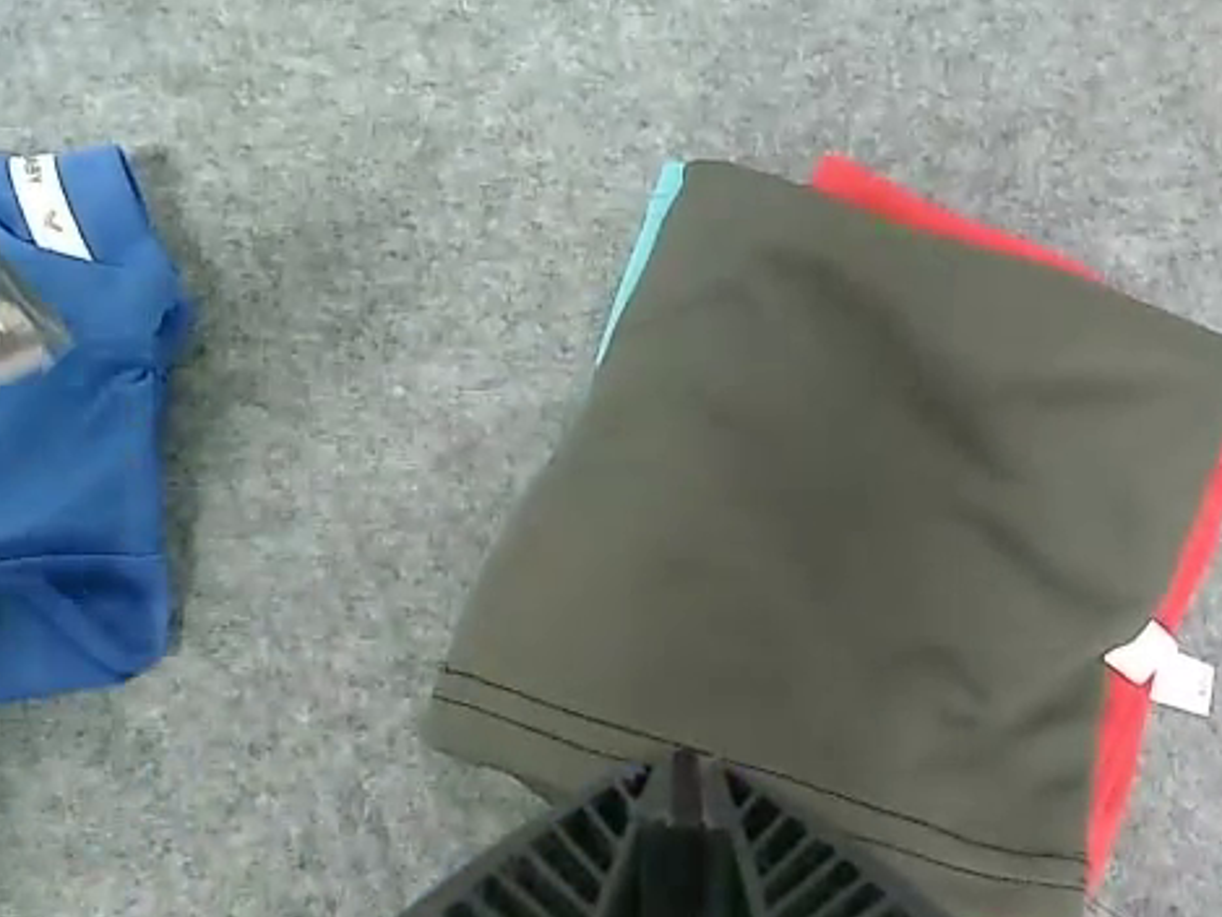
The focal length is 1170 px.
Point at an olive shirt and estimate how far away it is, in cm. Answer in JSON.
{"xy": [884, 519], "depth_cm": 28.7}
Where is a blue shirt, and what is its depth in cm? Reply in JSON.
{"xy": [37, 493], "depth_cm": 28.9}
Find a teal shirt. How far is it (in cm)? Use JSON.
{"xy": [644, 259], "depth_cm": 31.9}
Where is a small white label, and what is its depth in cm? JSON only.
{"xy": [1155, 668], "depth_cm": 29.1}
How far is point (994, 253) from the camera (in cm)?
30.2
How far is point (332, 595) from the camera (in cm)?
31.4
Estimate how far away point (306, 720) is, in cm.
30.6
